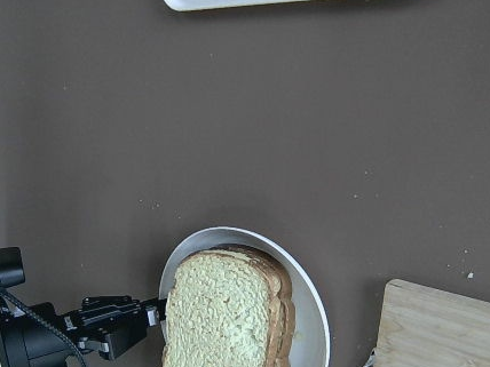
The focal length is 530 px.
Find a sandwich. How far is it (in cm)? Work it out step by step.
Pixel: (221, 326)
Opposite edges: (166, 323), (293, 332)
Apparent span = sqrt((293 - 166)^2 + (332 - 323)^2) = 127 px
Actual span: about 12.6 cm
Depth = focal length * actual span / apparent span = 530 * 12.6 / 127 = 52.6 cm
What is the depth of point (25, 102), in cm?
74.9
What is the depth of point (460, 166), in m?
0.395
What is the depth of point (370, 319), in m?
0.455
